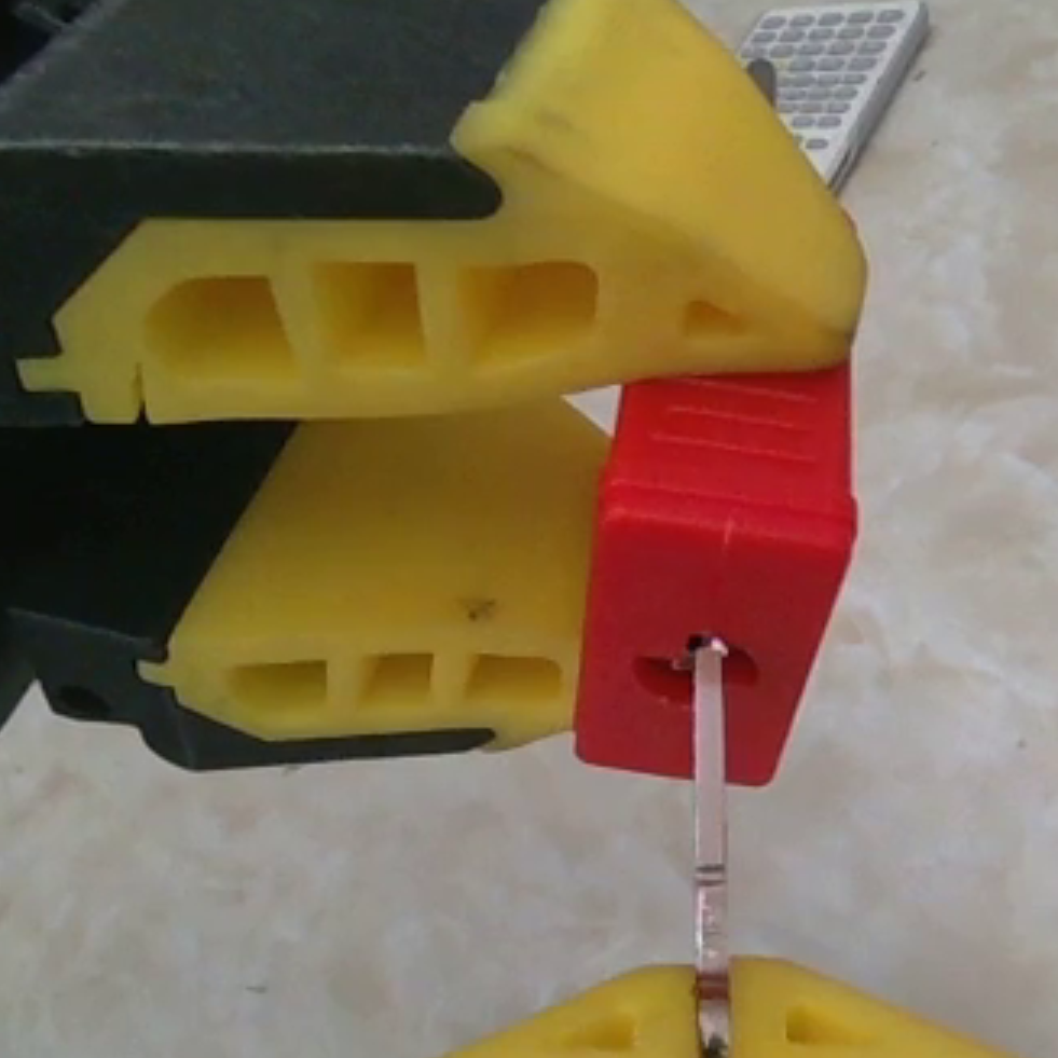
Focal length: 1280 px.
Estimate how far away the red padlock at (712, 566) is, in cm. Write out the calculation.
True size ≈ 2.0 cm
Edges: (594, 554), (842, 581)
Apparent size = √((842 − 594)² + (581 − 554)²) = 249 px
Distance from the camera = focal length × true size ÷ apparent size = 1280 × 2.0 ÷ 249 = 10.3 cm
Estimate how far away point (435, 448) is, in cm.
14.3
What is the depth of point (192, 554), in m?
0.13
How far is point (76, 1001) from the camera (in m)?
0.37
